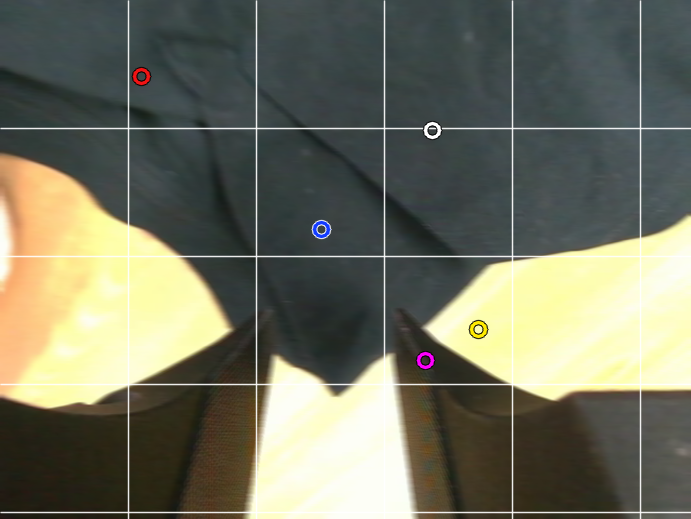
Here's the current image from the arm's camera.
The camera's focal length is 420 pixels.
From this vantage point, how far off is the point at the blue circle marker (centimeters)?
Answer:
17.7
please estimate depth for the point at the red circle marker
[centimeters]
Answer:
14.4
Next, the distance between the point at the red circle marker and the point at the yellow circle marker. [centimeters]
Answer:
17.4
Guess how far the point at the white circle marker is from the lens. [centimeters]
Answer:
16.2
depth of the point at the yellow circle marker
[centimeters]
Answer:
20.2
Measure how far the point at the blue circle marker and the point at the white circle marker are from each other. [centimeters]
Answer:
5.9
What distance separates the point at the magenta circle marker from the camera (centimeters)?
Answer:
9.5
